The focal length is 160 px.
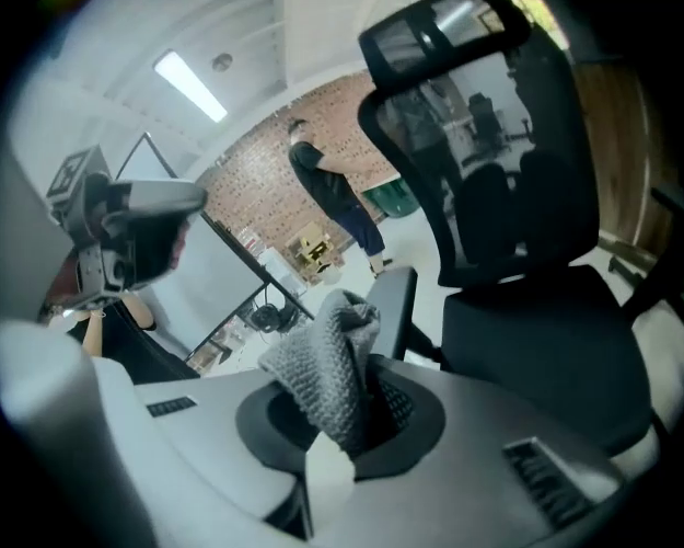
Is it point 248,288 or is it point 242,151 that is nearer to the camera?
point 248,288

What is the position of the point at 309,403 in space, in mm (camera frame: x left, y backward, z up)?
(15, -61, -57)

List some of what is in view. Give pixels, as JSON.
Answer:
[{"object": "grey knitted cloth", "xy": [328, 363]}, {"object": "seat", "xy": [541, 346]}]

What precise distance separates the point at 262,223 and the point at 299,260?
2.784ft

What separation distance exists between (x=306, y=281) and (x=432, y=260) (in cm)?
192.4

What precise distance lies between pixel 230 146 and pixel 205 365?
14.376 feet

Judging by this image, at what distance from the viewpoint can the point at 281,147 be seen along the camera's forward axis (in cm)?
212.4

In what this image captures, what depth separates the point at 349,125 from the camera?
221.3 centimetres

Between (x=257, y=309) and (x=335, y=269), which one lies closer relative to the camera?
(x=257, y=309)

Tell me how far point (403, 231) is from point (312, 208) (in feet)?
4.736

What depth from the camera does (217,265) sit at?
61.0 cm

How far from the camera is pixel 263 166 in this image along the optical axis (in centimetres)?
216.0

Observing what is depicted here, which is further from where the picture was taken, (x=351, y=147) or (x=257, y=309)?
(x=351, y=147)

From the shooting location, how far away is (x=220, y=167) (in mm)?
2004

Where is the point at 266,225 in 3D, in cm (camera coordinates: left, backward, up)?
(120.4, -244.7, 77.5)

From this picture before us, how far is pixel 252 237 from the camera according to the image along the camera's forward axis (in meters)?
2.250

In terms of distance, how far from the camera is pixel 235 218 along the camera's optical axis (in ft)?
7.567

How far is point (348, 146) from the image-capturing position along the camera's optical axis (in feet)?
7.625
